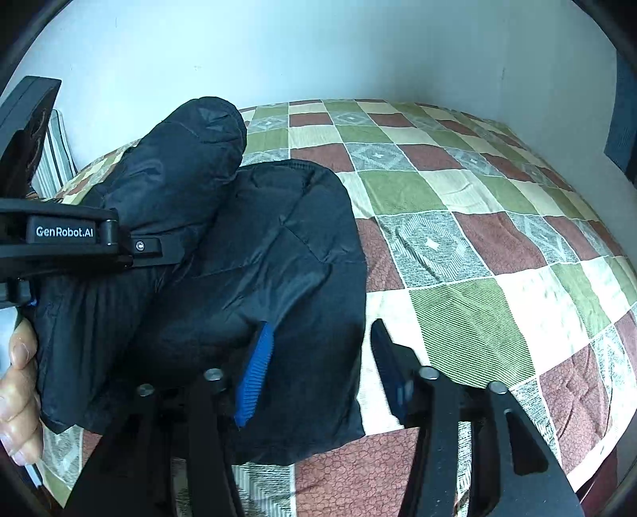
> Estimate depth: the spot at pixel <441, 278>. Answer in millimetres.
Around 199 mm.
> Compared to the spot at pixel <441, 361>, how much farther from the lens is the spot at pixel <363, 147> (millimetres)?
Depth difference is 235 mm.
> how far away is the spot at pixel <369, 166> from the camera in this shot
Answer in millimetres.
It's about 340 mm away.
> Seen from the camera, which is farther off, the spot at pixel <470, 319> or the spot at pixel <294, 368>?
The spot at pixel <470, 319>.
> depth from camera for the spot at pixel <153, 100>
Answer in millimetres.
The spot at pixel <153, 100> sits about 509 mm away.
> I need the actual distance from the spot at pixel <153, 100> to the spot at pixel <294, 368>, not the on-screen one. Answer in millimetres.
Approximately 847 mm.
